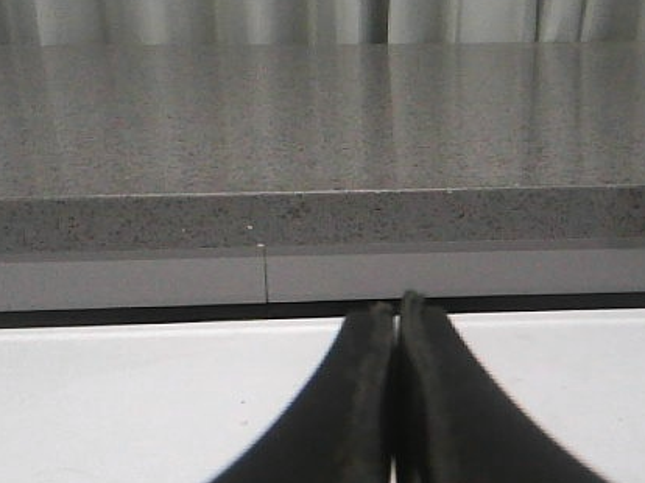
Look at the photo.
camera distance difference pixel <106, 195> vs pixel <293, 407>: 43.4cm
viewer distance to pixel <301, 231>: 52.4cm
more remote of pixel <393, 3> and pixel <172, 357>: pixel <393, 3>
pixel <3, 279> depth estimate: 56.2cm
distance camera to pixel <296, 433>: 8.5cm
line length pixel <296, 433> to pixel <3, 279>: 52.4cm
